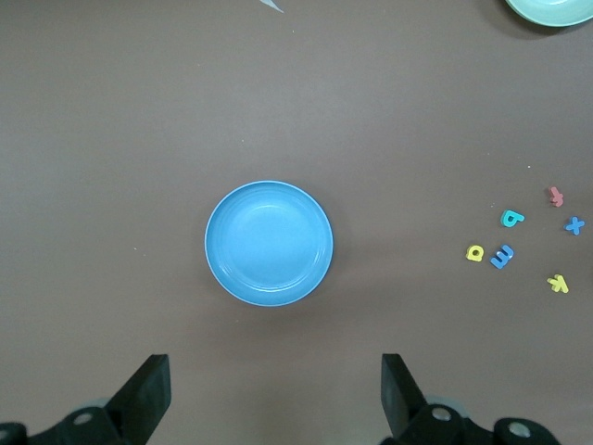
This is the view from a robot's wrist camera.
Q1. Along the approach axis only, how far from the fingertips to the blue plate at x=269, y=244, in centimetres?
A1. 41.0cm.

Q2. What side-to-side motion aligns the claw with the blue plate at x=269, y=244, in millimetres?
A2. 38mm to the left.

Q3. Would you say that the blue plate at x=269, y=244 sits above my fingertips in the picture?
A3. Yes.

